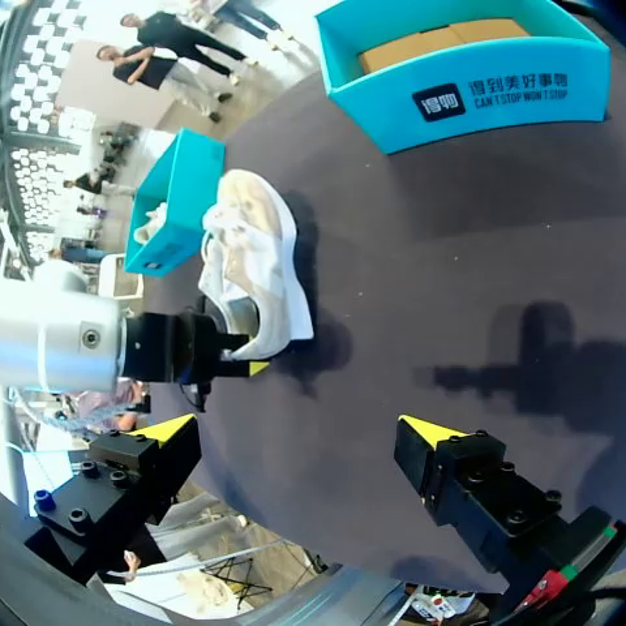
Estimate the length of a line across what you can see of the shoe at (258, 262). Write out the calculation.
True span ≈ 12.4 cm
Edge pixels: (203, 271), (292, 257)
Apparent span = √((292 − 203)² + (271 − 257)²) = 90 px
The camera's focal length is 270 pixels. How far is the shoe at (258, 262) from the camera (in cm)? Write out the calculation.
Depth = focal length × true span / apparent span = 270 × 12.4 / 90 = 37.2 cm
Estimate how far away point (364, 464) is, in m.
0.33
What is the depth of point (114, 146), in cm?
454.7
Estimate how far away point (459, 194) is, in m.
0.26
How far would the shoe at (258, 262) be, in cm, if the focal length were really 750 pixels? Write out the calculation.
Depth = focal length × true span / apparent span = 750 × 12.4 / 90 = 103.3 cm
